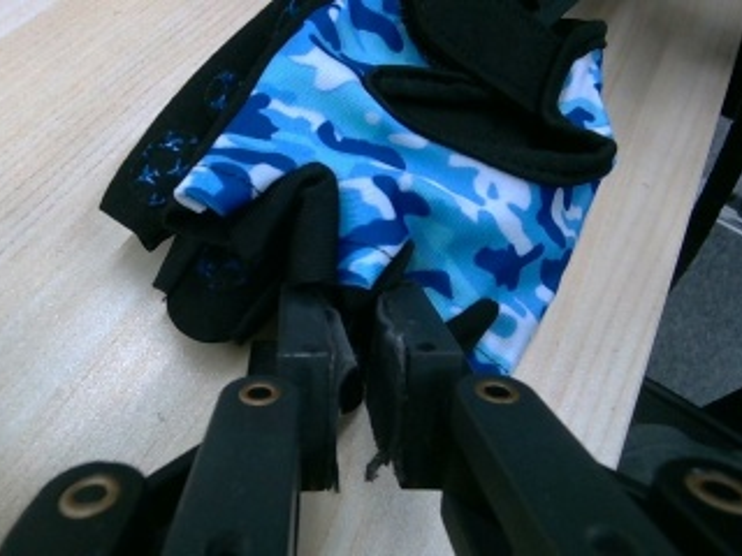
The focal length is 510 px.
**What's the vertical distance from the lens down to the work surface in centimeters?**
10.8cm

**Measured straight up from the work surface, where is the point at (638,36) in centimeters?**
0.0cm

